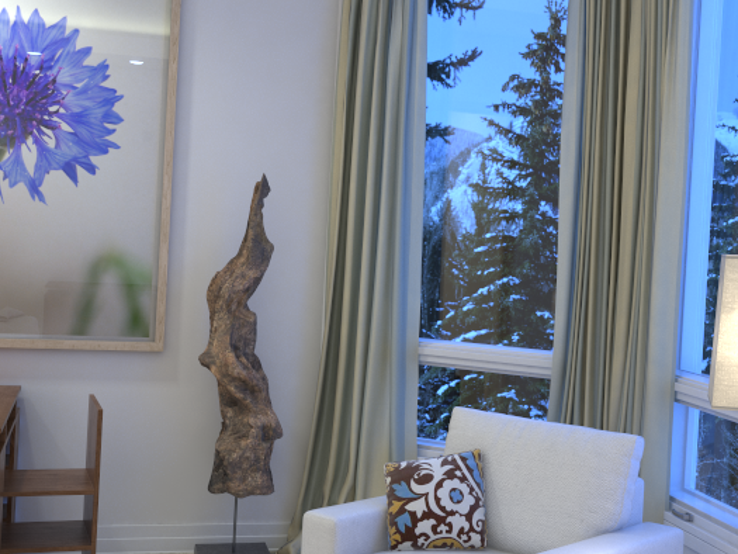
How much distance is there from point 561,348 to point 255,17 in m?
1.66

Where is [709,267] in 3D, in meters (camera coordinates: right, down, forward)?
(1.03, -0.03, 3.70)

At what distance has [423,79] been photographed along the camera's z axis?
446 cm

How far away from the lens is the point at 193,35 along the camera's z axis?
4563mm

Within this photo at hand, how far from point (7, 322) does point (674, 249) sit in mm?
2317

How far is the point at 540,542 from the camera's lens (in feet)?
10.9

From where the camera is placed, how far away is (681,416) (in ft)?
12.2

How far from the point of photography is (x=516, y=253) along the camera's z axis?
437 centimetres

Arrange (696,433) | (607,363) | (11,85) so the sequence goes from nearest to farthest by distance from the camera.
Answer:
(696,433) < (607,363) < (11,85)

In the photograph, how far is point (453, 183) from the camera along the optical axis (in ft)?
14.8

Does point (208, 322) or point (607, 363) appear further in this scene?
point (208, 322)

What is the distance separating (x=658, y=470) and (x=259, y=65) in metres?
2.07

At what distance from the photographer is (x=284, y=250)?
15.3 ft

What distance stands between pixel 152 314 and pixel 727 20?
2.26 m

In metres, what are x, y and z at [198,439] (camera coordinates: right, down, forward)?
(-0.62, 0.59, 4.64)

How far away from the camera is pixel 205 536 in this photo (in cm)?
466

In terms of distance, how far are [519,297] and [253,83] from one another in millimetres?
1256

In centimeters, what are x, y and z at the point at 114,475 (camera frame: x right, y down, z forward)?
(-91, 71, 459)

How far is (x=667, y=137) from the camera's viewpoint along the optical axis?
12.2 ft

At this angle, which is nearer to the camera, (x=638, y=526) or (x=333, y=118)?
(x=638, y=526)

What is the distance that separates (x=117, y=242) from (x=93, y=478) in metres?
0.92

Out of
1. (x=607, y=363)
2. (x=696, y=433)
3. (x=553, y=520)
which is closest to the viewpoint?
(x=553, y=520)

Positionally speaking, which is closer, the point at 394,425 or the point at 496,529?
the point at 496,529
